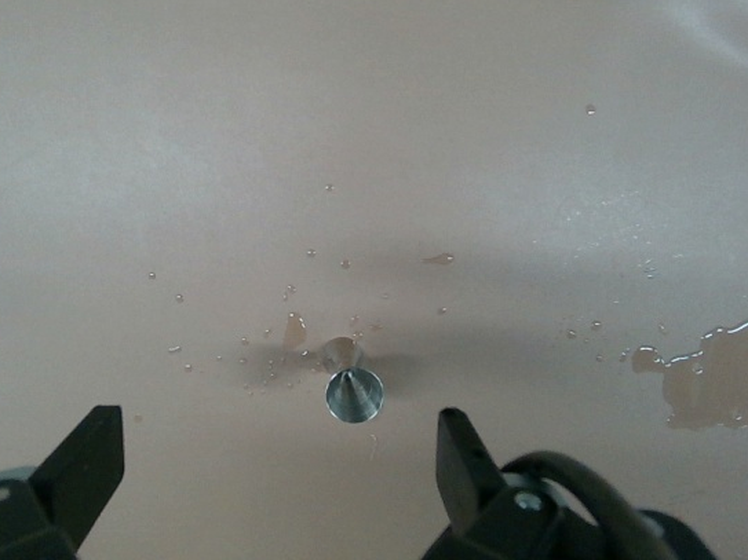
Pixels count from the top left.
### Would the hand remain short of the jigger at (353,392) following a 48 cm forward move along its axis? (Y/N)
N

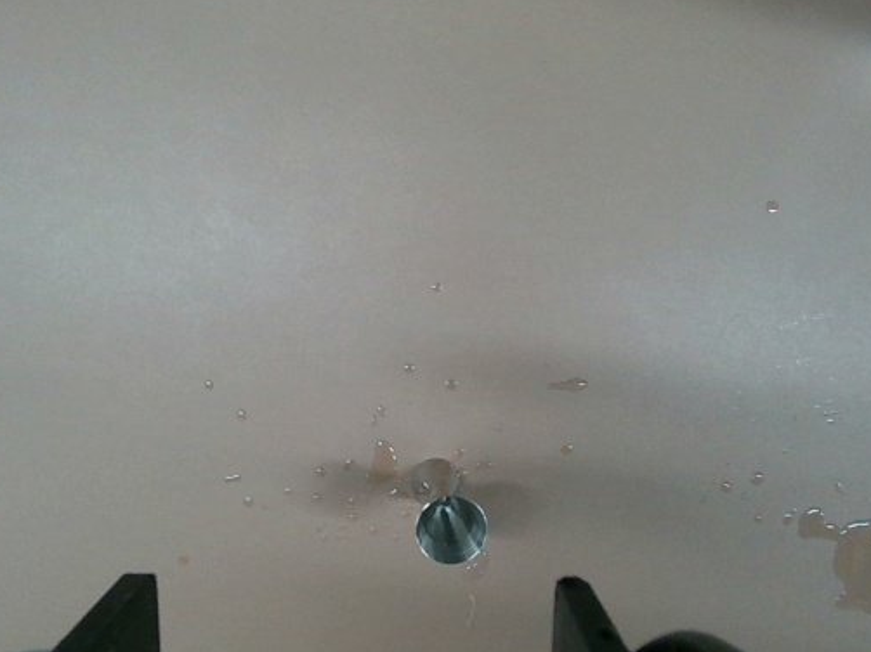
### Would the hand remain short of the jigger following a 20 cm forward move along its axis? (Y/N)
Y

